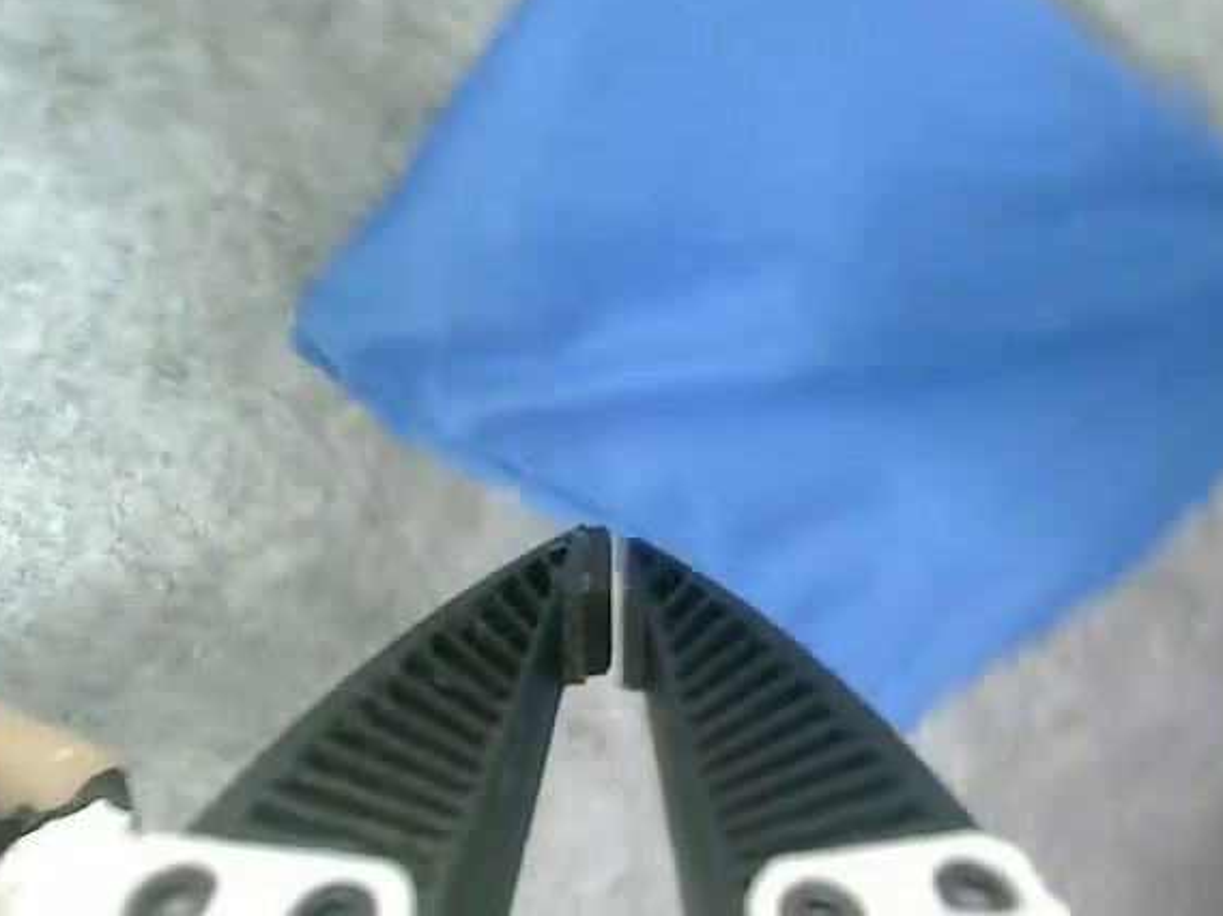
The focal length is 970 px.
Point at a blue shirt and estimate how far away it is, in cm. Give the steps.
Position in the image: (830, 315)
Endpoints: (491, 46), (1162, 531)
Size in the image = sqrt((1162 - 491)^2 + (531 - 46)^2) = 828 px
Physical size ≈ 18.6 cm
Distance = focal length * physical size / size in the image = 970 * 18.6 / 828 = 21.8 cm
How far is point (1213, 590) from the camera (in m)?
0.232
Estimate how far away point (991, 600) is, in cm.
23.4
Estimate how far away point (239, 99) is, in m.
0.205
